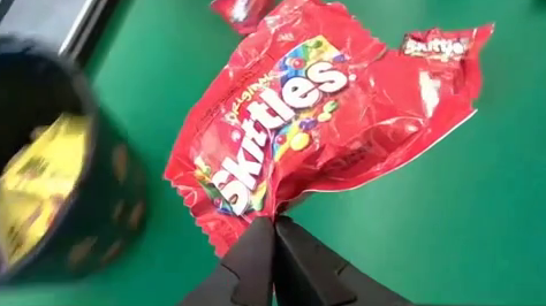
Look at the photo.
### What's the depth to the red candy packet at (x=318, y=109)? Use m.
0.122 meters

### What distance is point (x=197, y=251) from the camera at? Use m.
0.313 meters

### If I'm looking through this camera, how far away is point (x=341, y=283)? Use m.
0.066 meters

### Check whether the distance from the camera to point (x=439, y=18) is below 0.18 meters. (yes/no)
no

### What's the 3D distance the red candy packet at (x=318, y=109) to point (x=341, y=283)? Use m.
0.067 meters

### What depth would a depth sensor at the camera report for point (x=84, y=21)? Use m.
0.398 meters

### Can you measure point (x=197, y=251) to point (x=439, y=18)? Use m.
0.316 meters

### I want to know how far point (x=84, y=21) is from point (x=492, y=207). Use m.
0.434 meters

